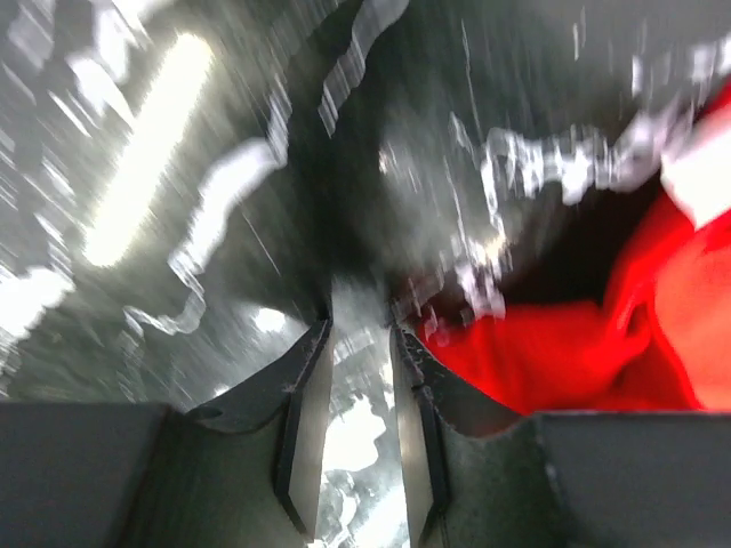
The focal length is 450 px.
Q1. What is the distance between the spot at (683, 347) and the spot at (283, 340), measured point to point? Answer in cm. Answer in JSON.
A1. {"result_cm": 14.2}

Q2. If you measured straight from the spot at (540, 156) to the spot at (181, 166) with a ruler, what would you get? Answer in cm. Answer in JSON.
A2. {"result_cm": 10.4}

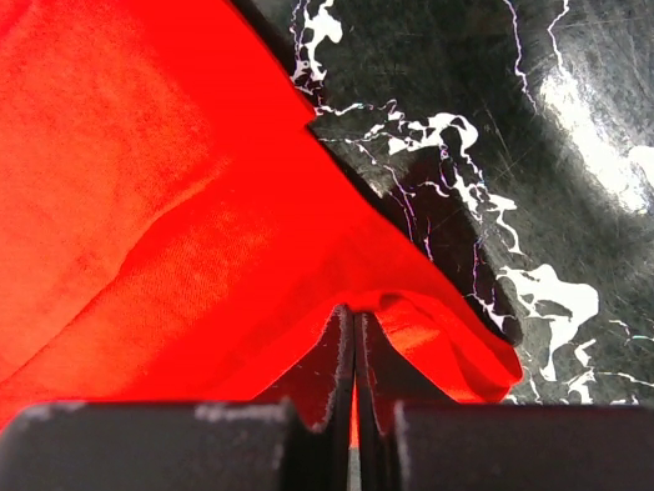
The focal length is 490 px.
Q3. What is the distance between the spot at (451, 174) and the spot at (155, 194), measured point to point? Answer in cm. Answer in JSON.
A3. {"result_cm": 12.5}

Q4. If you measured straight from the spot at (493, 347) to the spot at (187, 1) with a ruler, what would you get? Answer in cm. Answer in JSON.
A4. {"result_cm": 17.2}

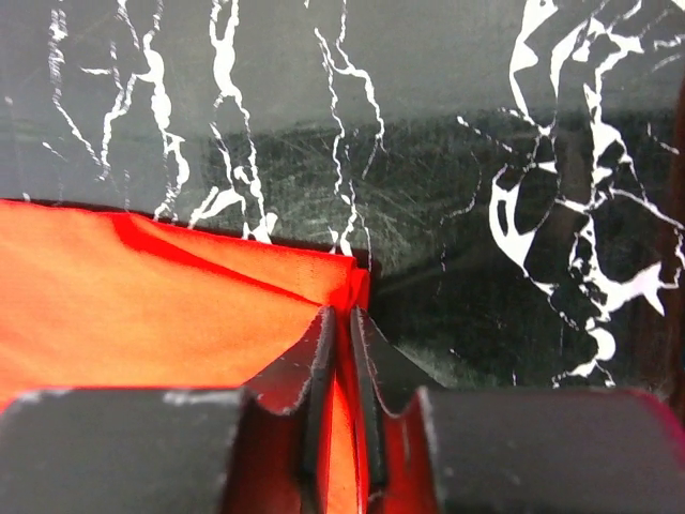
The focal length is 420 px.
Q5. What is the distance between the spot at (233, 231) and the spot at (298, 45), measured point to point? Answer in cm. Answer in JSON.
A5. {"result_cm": 7.2}

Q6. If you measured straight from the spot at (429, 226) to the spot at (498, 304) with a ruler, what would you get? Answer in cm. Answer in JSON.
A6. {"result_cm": 3.3}

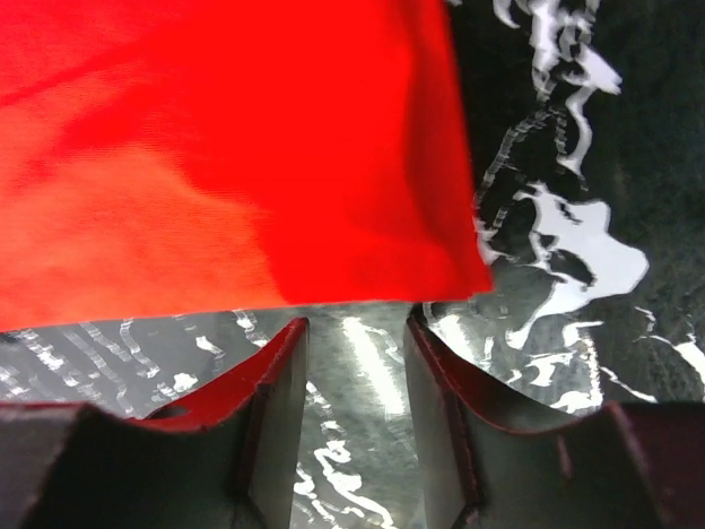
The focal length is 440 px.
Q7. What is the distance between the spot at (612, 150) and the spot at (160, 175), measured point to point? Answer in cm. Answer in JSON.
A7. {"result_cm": 12.3}

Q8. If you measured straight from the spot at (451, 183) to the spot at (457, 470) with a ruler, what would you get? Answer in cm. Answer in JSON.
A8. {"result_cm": 6.7}

